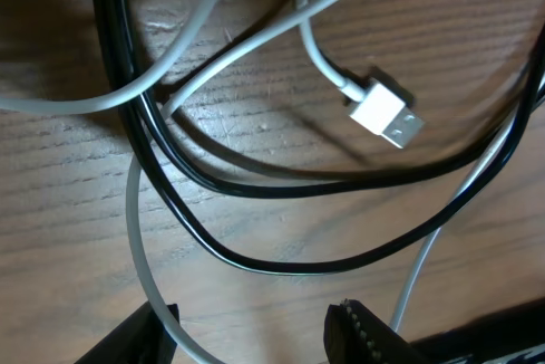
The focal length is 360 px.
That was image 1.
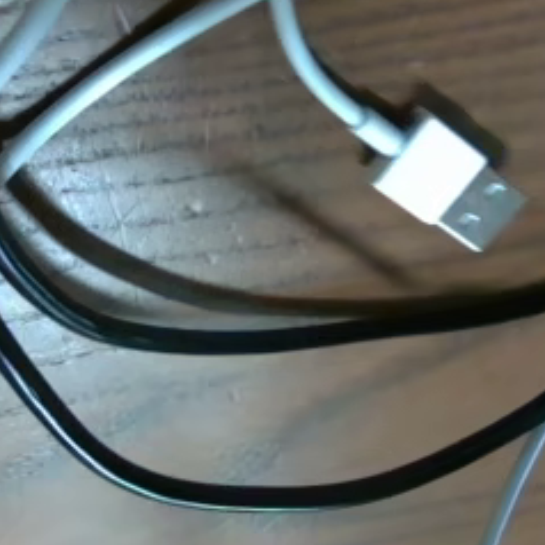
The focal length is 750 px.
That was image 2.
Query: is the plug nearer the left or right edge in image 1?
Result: right
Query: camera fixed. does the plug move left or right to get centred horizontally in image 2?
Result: left
